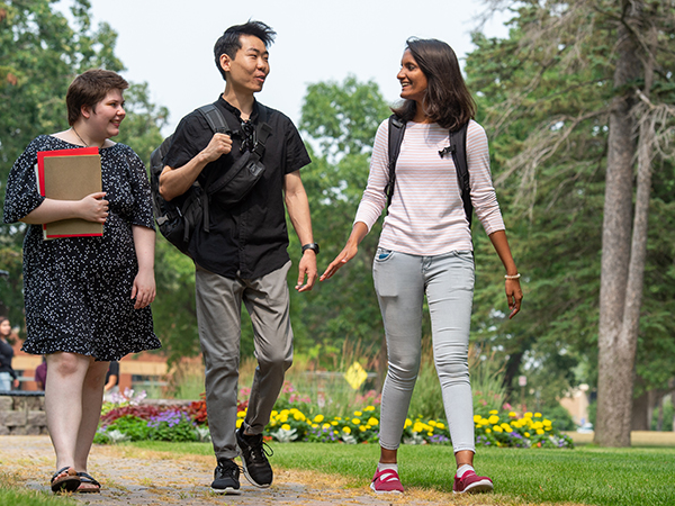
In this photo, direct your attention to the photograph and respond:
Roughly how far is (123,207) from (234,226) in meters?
0.57

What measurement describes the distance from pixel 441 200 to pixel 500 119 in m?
14.7

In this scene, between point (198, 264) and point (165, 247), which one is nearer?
point (198, 264)

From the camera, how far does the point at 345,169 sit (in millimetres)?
36182

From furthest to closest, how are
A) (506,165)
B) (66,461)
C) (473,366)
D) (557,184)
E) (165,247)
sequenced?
(165,247) → (557,184) → (506,165) → (473,366) → (66,461)

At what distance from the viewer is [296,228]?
5273 mm

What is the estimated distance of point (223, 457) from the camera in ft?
15.7

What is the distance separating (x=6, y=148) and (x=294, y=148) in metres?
28.3

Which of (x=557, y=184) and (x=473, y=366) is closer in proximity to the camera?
(x=473, y=366)

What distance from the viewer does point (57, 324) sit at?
447cm

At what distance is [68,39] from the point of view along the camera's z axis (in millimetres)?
32767

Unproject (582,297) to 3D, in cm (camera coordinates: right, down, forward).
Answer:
(594, 108, 2364)

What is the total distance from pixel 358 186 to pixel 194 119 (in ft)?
104

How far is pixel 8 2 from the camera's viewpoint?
3175 cm

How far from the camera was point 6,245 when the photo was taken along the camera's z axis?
29624 mm

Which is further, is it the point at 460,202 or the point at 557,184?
the point at 557,184

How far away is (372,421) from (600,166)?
13.8 metres

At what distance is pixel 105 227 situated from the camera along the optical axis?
467cm

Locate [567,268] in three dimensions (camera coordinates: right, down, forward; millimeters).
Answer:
(5718, 378, 24200)

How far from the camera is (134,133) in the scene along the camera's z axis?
3343cm

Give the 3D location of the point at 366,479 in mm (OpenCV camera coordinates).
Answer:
(162, 1282, 5468)

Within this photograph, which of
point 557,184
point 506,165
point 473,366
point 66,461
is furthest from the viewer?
point 557,184

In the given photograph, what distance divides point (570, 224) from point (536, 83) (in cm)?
528
